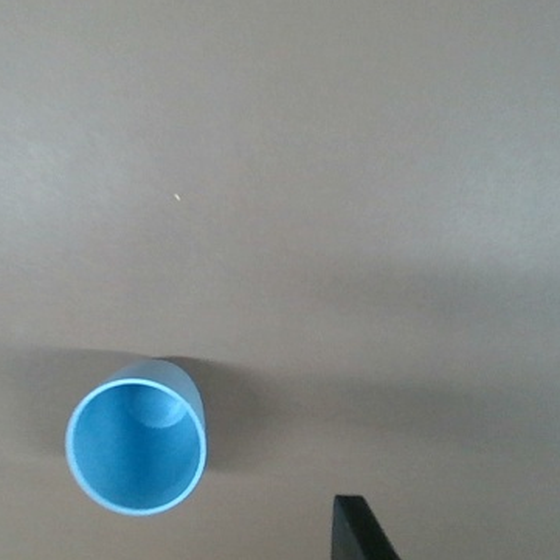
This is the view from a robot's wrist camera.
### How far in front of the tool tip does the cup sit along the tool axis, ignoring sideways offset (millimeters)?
256 mm

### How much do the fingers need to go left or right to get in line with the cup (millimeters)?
31 mm to the left

